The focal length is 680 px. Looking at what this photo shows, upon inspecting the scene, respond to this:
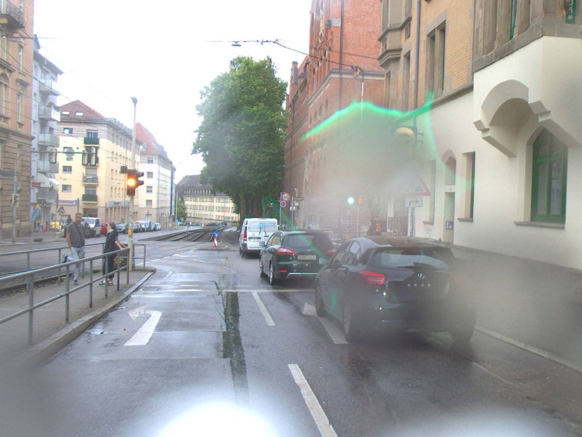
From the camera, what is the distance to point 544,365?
24.9ft

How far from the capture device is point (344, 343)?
29.4 ft

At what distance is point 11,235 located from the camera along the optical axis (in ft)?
169

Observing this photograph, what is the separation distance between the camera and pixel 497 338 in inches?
363

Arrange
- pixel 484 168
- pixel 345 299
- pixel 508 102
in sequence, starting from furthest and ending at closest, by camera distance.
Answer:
pixel 484 168 > pixel 508 102 > pixel 345 299

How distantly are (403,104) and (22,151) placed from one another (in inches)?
1498

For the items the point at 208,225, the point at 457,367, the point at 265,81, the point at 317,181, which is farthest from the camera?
the point at 265,81

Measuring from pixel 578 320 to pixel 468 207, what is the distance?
8.66 m

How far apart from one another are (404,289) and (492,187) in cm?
875

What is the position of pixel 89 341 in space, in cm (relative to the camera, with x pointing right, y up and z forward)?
(-278, -162, 939)

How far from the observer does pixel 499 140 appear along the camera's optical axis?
49.6 ft

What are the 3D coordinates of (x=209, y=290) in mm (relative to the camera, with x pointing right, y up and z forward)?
(-1994, -1687, 16645)

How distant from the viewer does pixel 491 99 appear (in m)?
14.7

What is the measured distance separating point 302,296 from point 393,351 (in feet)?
22.8

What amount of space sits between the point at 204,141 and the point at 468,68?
60.3m

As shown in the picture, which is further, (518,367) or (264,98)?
(264,98)

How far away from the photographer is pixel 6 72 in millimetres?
48838

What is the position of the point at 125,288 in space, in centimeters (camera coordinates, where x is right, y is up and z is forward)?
(-402, -162, 1654)

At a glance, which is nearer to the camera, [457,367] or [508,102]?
[457,367]

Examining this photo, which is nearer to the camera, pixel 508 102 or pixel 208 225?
pixel 508 102

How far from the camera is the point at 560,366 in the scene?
24.6ft

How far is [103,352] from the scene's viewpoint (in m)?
8.41

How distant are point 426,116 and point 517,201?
307 inches
